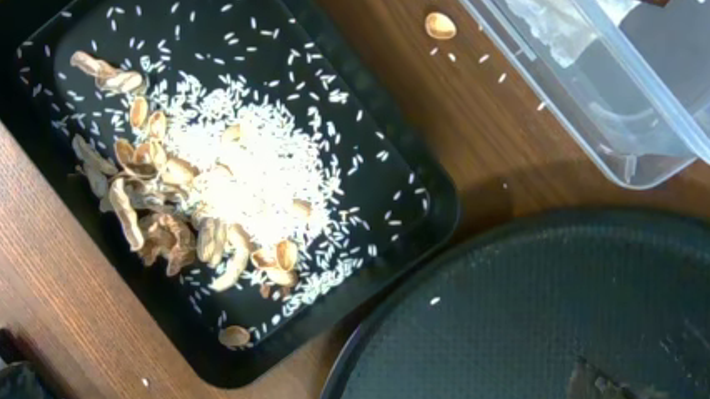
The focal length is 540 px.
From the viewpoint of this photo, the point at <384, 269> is 13.9 in away.
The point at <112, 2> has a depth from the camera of 13.3 in.
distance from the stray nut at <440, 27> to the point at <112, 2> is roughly 8.4 in
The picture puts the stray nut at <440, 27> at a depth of 13.8 in.
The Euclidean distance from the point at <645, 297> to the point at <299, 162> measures 9.5 in.
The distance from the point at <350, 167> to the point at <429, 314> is 4.3 in.
